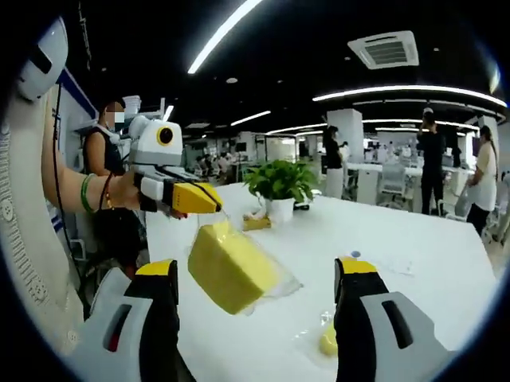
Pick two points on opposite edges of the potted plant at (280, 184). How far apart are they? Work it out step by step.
Actual size ≈ 26.9 cm
Endpoints: (264, 198), (305, 165)
Size in the image = √((305 - 264)² + (198 - 165)²) = 53 px
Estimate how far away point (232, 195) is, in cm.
150.3
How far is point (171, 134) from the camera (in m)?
0.21
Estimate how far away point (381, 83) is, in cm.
239.1
